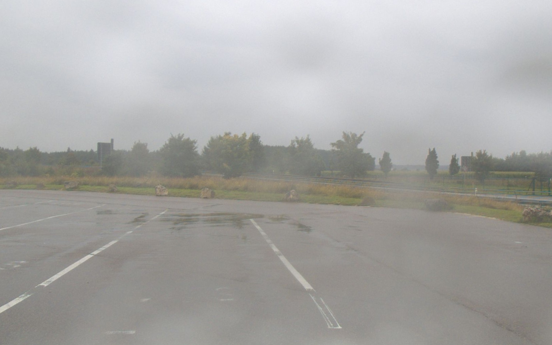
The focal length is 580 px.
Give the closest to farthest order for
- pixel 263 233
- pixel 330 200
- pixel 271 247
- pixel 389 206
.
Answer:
pixel 271 247
pixel 263 233
pixel 389 206
pixel 330 200

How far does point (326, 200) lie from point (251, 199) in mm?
5096

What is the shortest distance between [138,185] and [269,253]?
35.1m

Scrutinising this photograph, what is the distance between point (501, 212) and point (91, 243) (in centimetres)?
1536

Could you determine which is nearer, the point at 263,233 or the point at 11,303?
the point at 11,303

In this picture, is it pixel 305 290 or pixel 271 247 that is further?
pixel 271 247

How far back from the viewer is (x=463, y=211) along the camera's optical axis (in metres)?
23.1

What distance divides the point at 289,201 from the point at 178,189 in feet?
38.4

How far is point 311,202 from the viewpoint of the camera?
30.9 metres

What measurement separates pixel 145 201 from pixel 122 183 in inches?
559

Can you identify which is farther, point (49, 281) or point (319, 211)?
point (319, 211)

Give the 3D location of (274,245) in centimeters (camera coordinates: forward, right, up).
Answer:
(1298, -3, -155)

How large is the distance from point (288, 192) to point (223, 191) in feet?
22.7

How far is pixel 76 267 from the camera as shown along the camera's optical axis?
9.59 metres

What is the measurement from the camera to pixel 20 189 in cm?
5078

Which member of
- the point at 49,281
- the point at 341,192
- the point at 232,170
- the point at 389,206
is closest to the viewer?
the point at 49,281

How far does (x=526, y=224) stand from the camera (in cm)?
1731

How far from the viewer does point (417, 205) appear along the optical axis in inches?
1047

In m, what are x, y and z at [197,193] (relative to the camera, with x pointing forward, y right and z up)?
(38.04, -5.12, -1.32)

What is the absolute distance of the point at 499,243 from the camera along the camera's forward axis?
12996mm

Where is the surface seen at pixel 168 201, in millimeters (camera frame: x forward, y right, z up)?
(33149, -6098, -1546)

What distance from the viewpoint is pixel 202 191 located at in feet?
126

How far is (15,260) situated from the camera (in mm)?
10152
